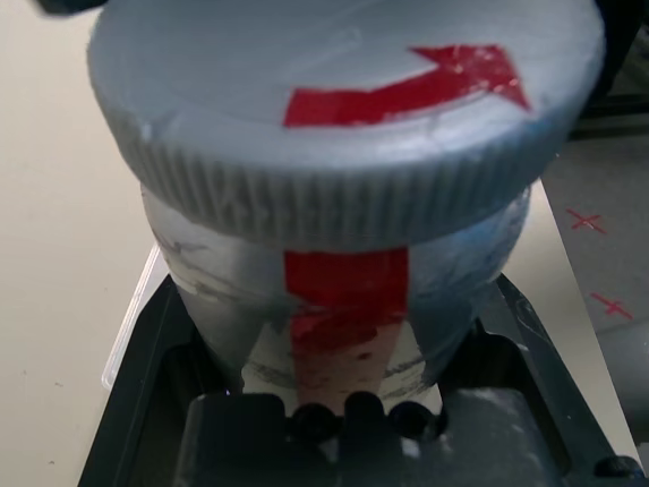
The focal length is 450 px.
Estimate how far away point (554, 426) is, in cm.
6.6
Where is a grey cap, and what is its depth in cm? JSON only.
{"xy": [331, 96], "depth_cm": 4.7}
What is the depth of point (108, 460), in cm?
6.4
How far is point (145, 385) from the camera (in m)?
0.074
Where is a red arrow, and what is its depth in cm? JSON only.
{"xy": [469, 68], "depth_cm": 4.9}
